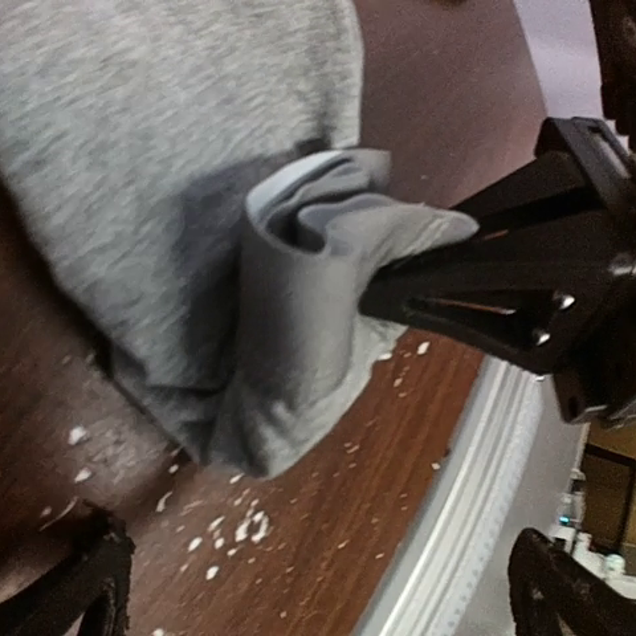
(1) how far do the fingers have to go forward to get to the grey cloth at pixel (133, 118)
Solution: 1.8cm
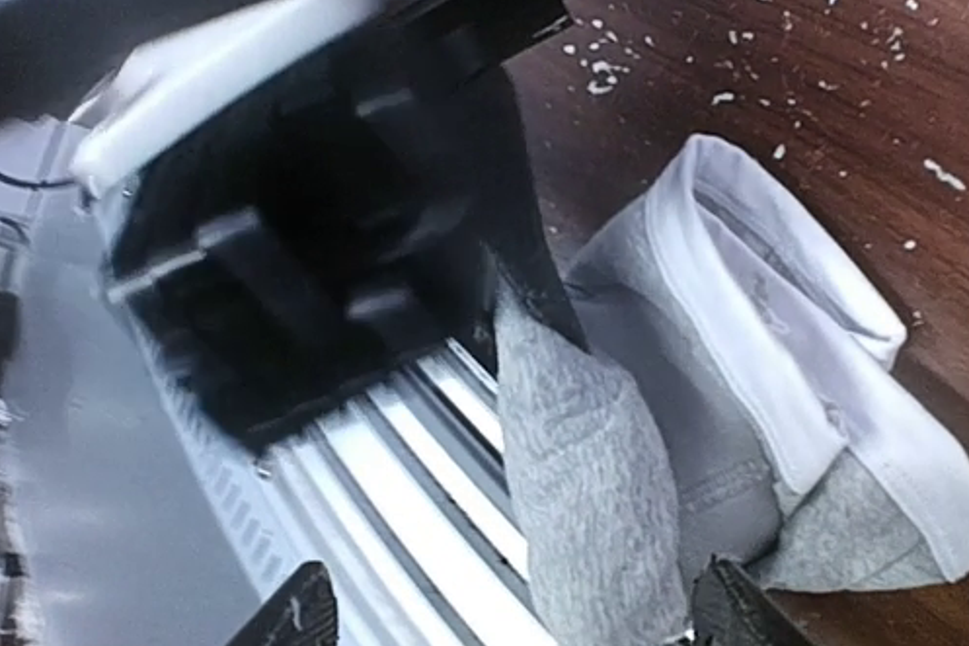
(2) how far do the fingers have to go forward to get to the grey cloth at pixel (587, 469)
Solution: 4.0cm
